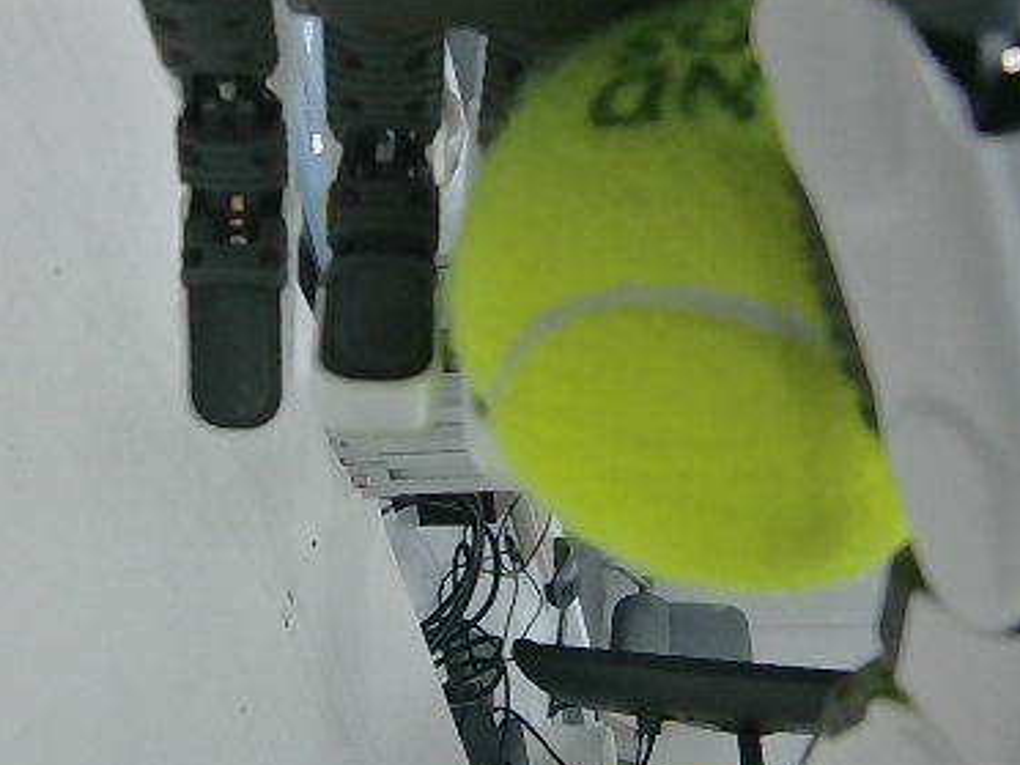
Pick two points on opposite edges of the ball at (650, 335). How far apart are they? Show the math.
Real size ≈ 4.9 cm
Edges: (568, 54), (725, 590)
Size in the image = √((725 - 568)² + (590 - 54)²) = 559 px
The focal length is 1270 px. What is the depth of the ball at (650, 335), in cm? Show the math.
Depth = focal length · real size / size in the image = 1270 · 4.9 / 559 = 11.1 cm
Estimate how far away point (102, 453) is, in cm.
46.2
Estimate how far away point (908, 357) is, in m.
0.08
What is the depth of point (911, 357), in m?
0.08
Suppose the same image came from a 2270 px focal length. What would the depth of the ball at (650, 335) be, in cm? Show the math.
Depth = focal length · real size / size in the image = 2270 · 4.9 / 559 = 19.9 cm
